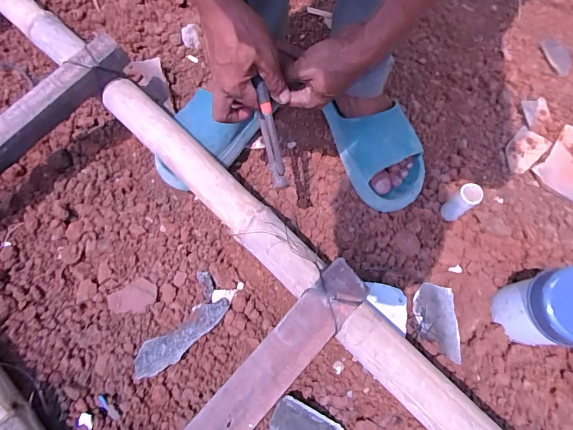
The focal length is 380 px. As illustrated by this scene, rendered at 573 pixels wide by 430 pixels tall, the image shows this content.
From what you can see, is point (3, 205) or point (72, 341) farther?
point (3, 205)

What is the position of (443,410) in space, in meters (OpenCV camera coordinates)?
(0.170, 0.213, 0.415)

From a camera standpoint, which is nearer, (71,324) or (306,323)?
(306,323)

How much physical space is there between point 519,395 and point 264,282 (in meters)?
0.391

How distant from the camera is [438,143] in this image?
673mm

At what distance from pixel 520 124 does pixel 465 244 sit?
26.9 cm

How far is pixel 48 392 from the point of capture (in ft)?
1.628

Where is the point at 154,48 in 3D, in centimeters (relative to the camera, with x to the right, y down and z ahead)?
(-25.9, -32.4, 73.6)

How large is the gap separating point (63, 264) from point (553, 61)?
38.29 inches

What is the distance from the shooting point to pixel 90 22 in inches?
29.49

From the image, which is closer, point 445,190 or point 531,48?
point 445,190

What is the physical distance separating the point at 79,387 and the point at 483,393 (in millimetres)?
555

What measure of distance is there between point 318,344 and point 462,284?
27.0 cm

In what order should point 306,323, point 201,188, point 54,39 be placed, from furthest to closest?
point 54,39
point 201,188
point 306,323

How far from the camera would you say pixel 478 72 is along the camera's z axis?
741 mm

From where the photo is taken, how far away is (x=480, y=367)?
54.8cm

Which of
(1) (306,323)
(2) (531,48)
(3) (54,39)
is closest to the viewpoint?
(1) (306,323)

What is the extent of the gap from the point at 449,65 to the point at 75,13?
746mm

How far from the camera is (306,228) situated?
1.991 feet

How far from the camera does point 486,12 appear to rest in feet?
2.683

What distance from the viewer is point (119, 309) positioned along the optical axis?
54.6cm

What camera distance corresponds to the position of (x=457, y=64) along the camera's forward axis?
745 millimetres

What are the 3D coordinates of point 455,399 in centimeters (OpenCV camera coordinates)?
(18.6, 20.3, 42.0)
